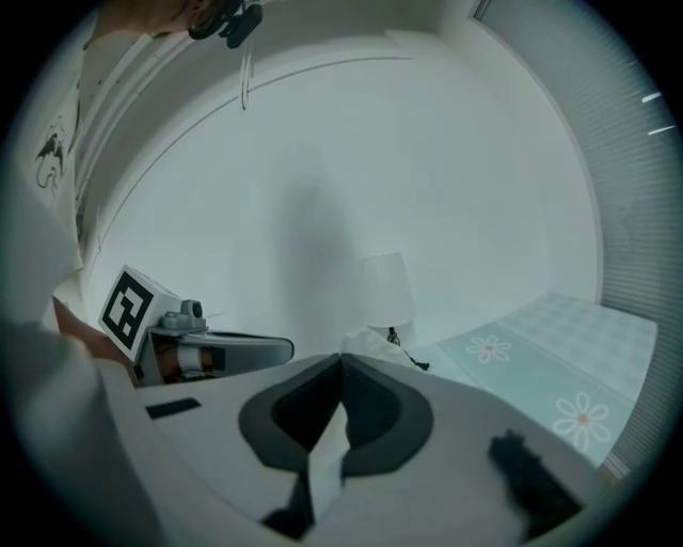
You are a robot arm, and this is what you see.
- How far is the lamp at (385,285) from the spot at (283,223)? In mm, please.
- Roughly 412 mm.
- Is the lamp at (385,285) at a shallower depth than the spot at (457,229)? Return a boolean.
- True
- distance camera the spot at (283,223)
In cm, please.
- Roughly 54.6 cm.
